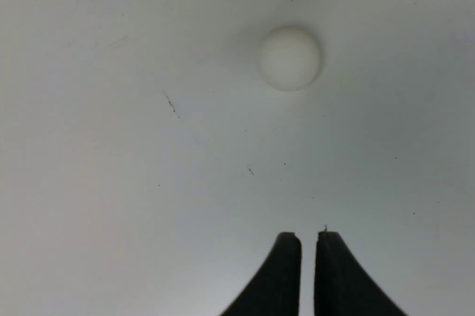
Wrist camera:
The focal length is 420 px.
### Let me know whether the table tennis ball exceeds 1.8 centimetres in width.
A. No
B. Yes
B.

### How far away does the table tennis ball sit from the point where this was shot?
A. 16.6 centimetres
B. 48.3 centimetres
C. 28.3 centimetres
C.

